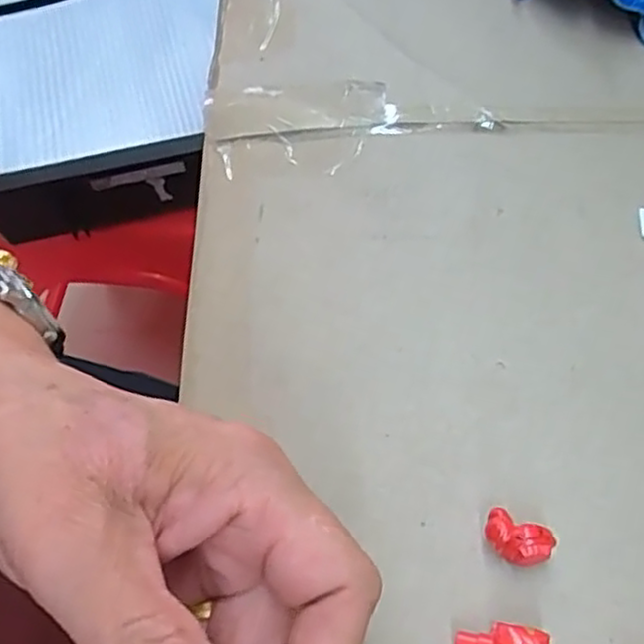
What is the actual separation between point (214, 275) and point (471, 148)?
12.1cm

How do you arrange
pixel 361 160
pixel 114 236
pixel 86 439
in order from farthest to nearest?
1. pixel 114 236
2. pixel 361 160
3. pixel 86 439

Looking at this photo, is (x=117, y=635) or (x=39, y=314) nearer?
(x=117, y=635)

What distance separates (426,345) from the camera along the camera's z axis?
0.252 metres

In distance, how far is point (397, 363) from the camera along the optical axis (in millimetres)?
251

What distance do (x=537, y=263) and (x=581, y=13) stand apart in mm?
155

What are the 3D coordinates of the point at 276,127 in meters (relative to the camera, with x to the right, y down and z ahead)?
(-0.020, -0.086, 0.310)

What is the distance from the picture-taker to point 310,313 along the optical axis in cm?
26.6

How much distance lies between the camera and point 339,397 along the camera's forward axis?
0.249 meters

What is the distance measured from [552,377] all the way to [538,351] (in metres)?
0.011

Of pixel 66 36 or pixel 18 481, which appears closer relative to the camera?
pixel 18 481

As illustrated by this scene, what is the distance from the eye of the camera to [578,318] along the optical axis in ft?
0.834

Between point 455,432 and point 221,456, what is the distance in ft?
0.306

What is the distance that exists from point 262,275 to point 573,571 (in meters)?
0.152

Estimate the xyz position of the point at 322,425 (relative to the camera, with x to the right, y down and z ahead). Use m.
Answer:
(0.000, 0.036, 0.244)

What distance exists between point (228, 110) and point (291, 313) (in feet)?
0.364

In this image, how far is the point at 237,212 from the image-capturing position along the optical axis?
0.292 metres

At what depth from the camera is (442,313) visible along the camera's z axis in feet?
0.848

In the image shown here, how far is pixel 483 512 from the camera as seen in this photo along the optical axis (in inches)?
8.94

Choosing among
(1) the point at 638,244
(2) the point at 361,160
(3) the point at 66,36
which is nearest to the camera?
(1) the point at 638,244

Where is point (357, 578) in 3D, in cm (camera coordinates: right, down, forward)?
(0.9, 6.2, 17.1)

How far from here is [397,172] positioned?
11.50 inches

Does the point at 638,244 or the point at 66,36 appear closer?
the point at 638,244
